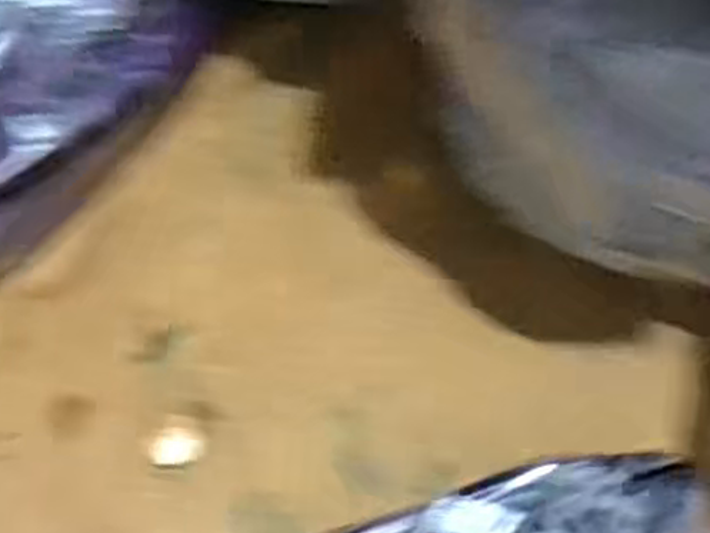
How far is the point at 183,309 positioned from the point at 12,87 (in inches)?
10.49

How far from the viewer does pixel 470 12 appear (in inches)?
27.99

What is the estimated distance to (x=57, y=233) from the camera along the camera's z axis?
102.0cm

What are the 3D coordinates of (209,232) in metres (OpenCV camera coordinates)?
(-0.147, -0.033, 1.039)

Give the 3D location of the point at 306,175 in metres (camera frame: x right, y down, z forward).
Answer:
(-0.050, -0.088, 1.045)

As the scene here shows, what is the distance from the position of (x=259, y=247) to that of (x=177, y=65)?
0.192m

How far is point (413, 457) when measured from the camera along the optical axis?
1.007 metres

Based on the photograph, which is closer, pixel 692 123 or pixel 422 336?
pixel 692 123

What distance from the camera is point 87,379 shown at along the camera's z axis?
1.014m

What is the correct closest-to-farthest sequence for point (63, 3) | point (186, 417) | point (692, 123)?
point (692, 123) < point (63, 3) < point (186, 417)

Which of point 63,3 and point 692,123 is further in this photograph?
point 63,3

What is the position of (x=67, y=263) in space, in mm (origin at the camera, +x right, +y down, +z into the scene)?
(-288, -3, 1023)

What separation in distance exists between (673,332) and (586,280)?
0.090 metres

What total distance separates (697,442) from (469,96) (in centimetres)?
40.6

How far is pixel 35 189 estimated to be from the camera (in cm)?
99.7

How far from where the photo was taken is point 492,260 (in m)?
1.017

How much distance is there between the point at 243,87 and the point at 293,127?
0.206 feet

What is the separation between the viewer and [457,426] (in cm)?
100.7

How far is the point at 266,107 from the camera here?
1045 millimetres

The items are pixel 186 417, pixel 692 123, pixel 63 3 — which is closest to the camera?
pixel 692 123

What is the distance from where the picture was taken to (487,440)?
998mm

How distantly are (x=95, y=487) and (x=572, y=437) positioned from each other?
18.24 inches
